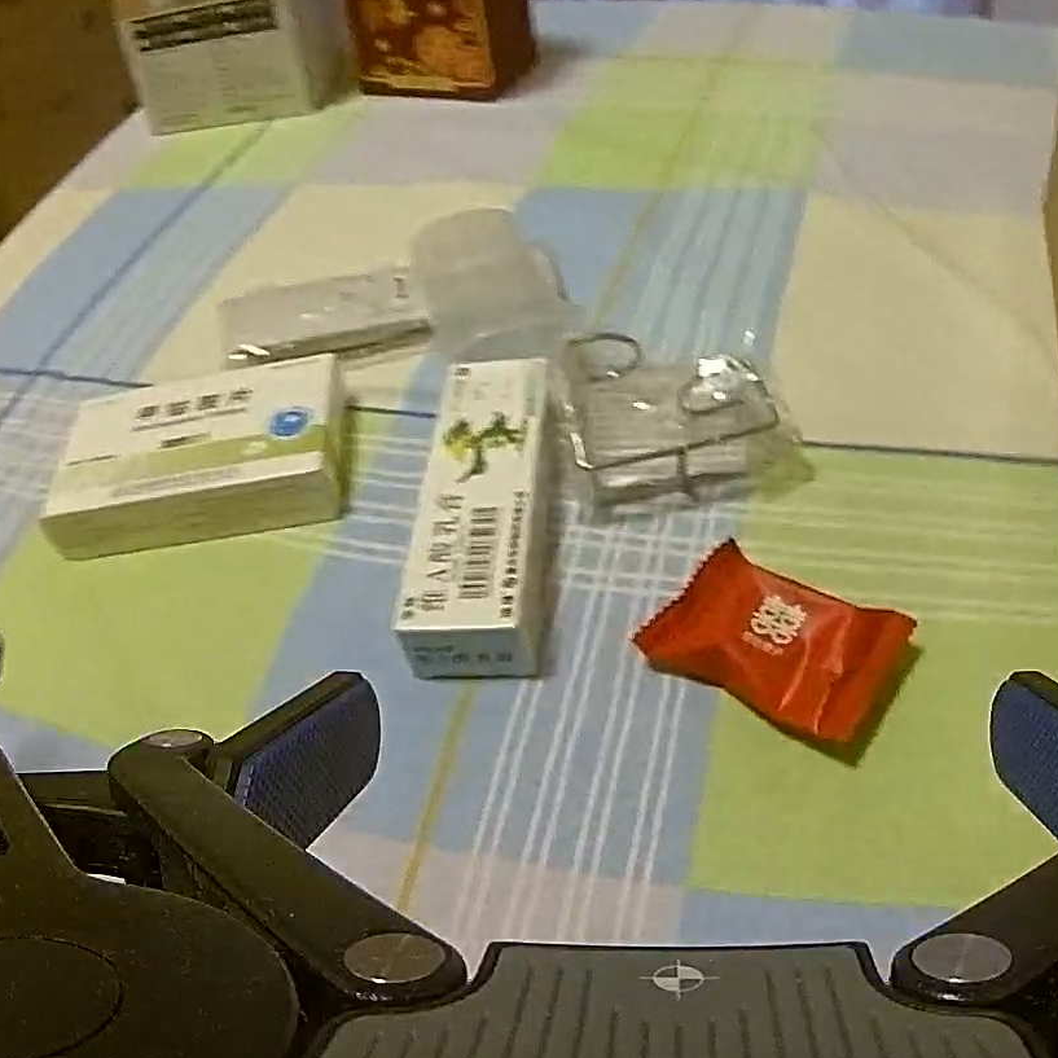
Prompt: What would the red sachet at (811, 658) measure tip to tip?
Response: Approximately 6.9 centimeters

Prompt: Can you measure the white carton at (481, 530) to the red sachet at (811, 658)?
Response: Approximately 10.8 centimeters

